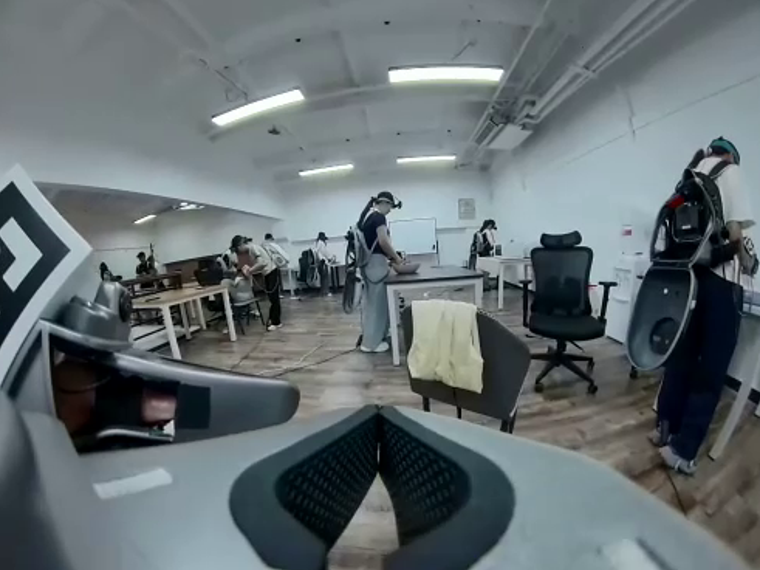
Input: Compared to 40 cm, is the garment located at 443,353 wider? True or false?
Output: false
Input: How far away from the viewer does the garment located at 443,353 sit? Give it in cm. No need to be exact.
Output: 60 cm
